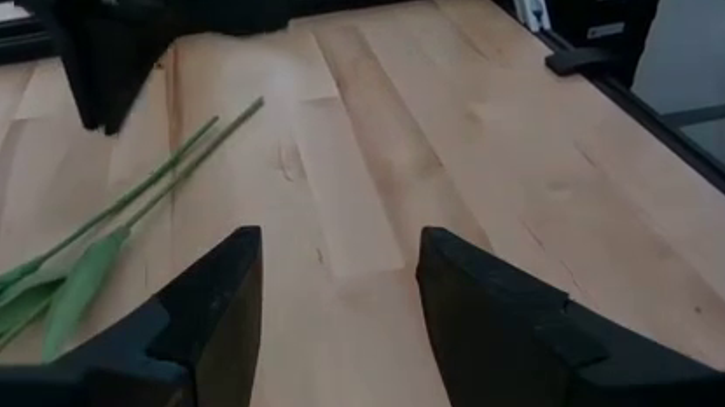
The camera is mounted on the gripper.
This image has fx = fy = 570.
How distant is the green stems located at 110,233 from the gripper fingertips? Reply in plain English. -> The straight-line distance between the gripper tips and the green stems located at 110,233 is 284 millimeters.
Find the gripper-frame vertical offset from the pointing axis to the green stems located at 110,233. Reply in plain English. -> In the tool frame, the vertical correction needed to align with the green stems located at 110,233 is 112 millimeters down.
